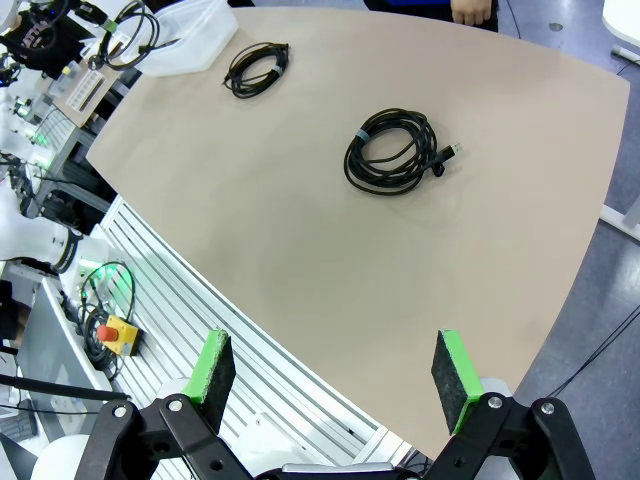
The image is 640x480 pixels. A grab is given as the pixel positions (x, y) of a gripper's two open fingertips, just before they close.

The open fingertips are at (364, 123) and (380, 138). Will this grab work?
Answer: Yes

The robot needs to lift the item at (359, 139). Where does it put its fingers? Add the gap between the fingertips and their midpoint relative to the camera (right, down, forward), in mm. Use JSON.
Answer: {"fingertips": [[389, 152], [425, 187]], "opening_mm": 79, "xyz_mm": [115, -105, 470]}

